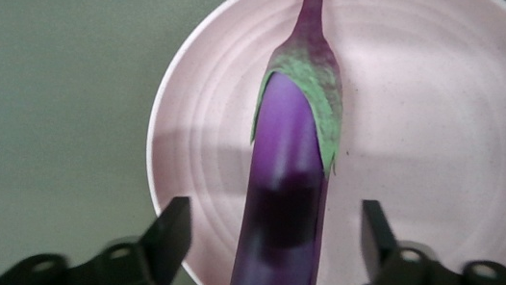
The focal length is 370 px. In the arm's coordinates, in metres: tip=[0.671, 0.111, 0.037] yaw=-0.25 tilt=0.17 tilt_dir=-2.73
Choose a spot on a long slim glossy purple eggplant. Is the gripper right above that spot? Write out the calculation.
Long slim glossy purple eggplant: pixel (287, 188)
Spot straight below the gripper: (275, 228)
Offset right in the picture ≈ 0.006 m
Offset up in the picture ≈ 0.021 m
Picture right, in the arm's axes = (cos(yaw), sin(yaw)) = (cos(-0.25), sin(-0.25)) = (0.969, -0.247)
Picture up, in the arm's axes = (-sin(yaw), cos(yaw)) = (0.247, 0.969)
Move = offset right × picture right + offset up × picture up = 0.006 × (0.969, -0.247) + 0.021 × (0.247, 0.969) = (0.011, 0.019) m
Goal = tip + move = (0.671, 0.111) + (0.011, 0.019) = (0.682, 0.130) m
Distance to move = √(0.011² + 0.019²) = 0.022 m
Lined up (within 0.02 m)? 0.022 ≥ 0.02, so no
